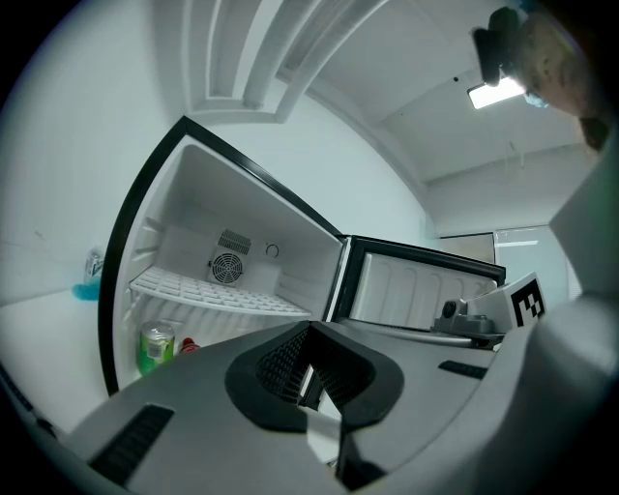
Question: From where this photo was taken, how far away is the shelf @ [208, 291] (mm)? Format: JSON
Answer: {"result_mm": 233}

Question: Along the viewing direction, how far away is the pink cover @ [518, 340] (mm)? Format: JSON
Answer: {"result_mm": null}

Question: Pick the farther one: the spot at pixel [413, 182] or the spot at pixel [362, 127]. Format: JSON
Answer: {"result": "spot at pixel [413, 182]"}

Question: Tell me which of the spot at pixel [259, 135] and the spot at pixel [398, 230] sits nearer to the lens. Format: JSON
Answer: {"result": "spot at pixel [259, 135]"}

